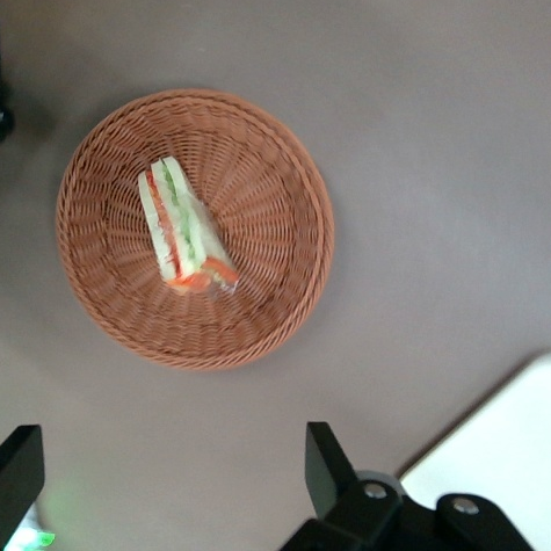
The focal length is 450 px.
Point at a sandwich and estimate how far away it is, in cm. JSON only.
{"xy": [183, 227], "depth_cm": 45.5}
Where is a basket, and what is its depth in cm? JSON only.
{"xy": [273, 168], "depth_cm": 48.4}
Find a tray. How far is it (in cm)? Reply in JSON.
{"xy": [523, 459], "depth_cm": 53.9}
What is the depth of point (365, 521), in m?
0.094
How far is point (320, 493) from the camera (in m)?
0.127
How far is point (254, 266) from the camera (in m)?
0.512
